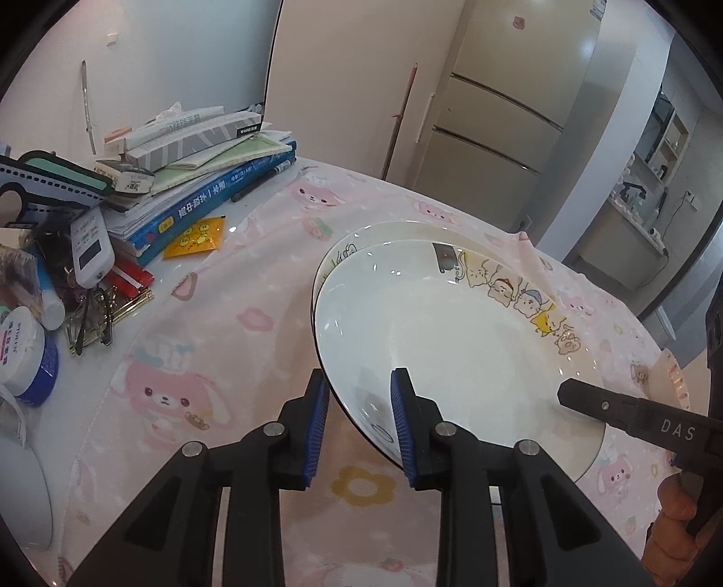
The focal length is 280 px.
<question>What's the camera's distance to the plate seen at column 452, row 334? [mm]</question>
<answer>Its depth is about 178 millimetres.</answer>
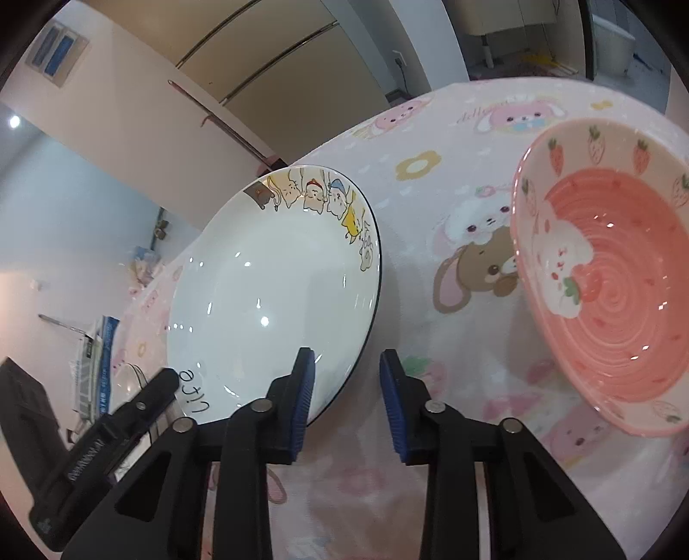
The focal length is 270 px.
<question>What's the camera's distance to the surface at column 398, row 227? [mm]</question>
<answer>Its depth is about 153 millimetres.</answer>
